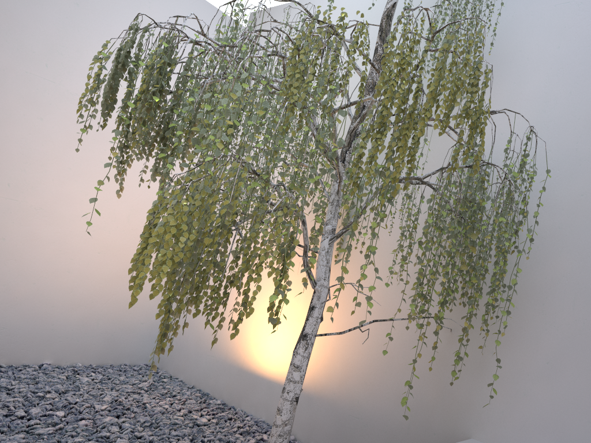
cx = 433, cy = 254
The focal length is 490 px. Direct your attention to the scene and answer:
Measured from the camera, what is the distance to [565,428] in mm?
2332

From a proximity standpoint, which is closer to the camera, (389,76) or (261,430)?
(389,76)

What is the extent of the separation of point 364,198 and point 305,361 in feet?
4.03

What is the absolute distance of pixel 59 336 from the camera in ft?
12.2

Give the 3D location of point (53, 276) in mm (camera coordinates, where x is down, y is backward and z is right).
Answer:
(167, -3632, -2832)

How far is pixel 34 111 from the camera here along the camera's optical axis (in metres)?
3.41

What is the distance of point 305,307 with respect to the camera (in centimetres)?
344

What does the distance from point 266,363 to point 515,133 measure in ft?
7.78

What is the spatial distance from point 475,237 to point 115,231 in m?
3.29

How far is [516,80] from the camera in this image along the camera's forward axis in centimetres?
288

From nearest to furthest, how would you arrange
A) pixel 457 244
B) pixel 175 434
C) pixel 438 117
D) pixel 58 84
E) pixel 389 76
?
pixel 438 117 < pixel 389 76 < pixel 457 244 < pixel 175 434 < pixel 58 84

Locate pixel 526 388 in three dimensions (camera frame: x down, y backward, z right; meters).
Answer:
(0.68, -2.47, 0.49)

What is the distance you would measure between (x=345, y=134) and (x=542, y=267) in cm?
187

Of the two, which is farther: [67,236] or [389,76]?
[67,236]

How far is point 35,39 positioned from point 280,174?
2980 millimetres

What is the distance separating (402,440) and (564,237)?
1.46m

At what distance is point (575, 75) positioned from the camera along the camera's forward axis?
2.68m

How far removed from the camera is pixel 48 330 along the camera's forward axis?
3.65m

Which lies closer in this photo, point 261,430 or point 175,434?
point 175,434

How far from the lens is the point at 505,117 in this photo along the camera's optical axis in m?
2.87

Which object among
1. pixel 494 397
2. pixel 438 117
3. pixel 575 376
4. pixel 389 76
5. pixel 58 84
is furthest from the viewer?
pixel 58 84

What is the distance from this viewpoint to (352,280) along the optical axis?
3255 mm

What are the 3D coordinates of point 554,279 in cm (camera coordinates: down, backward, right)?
(13, -251, 64)
